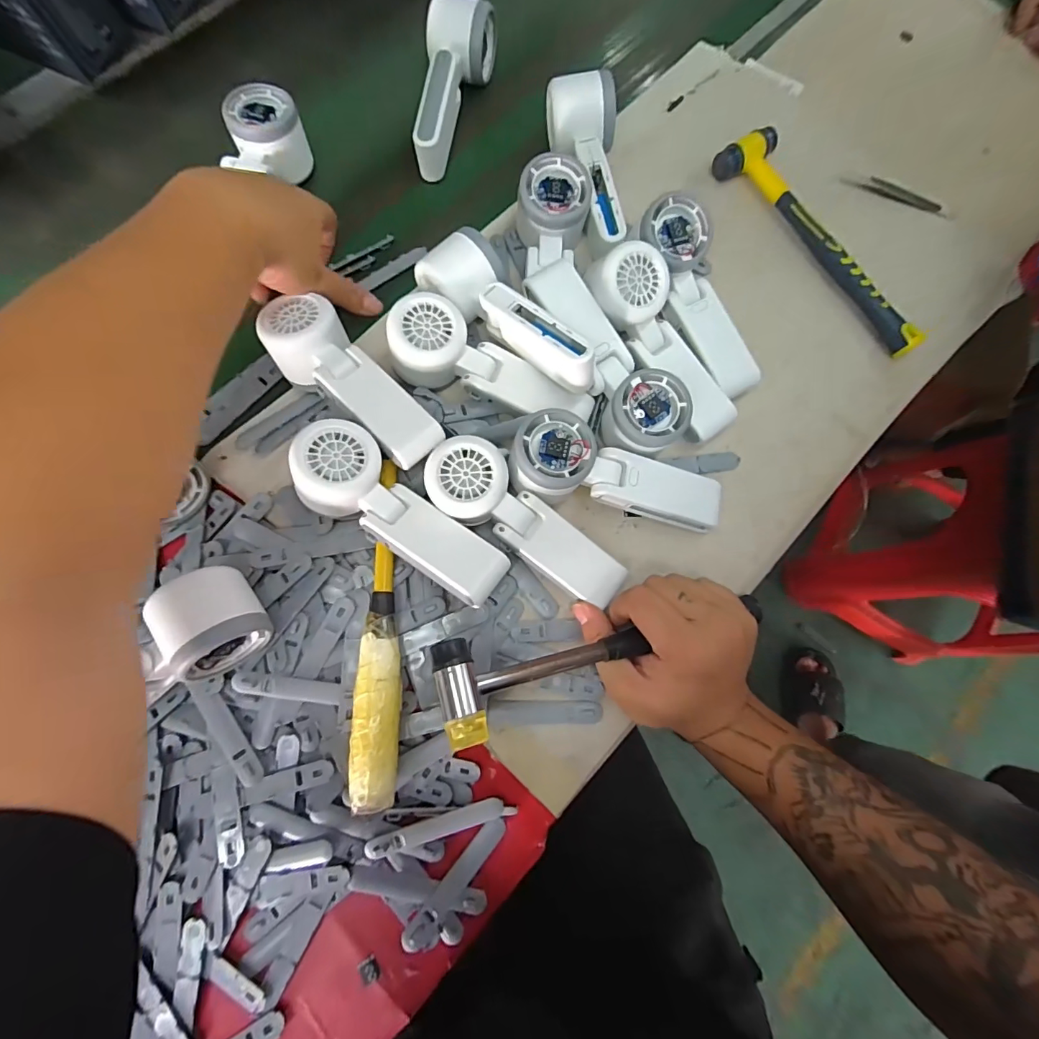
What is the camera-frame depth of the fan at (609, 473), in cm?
35.6
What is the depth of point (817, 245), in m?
0.41
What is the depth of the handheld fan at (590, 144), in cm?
41.3
